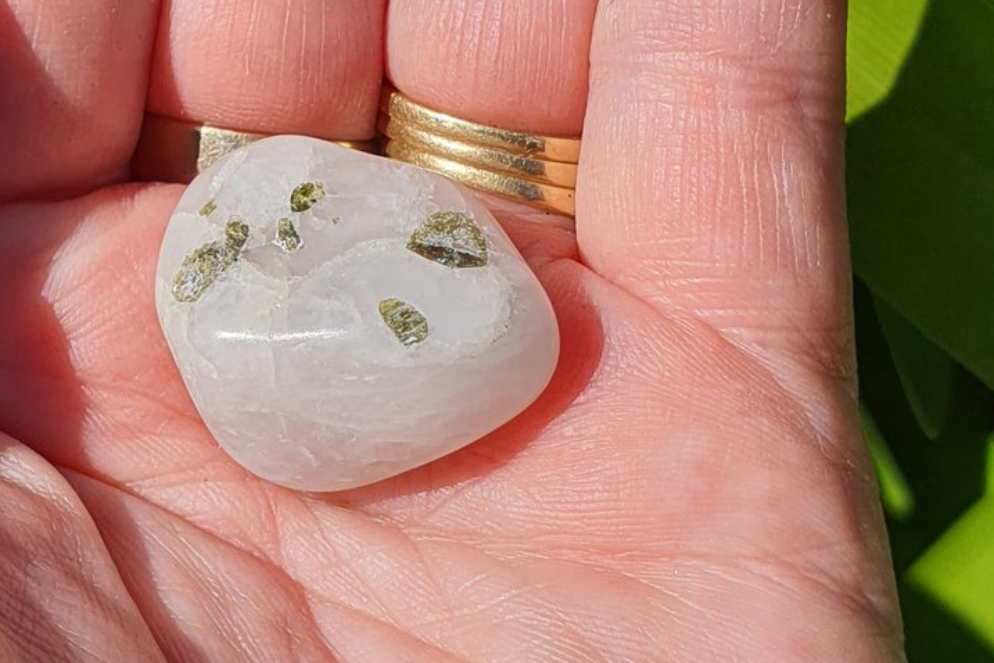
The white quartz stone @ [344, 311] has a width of 3 cm.
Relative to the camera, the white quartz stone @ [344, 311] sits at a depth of 17 cm.
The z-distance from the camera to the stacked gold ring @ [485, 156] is 19 cm.
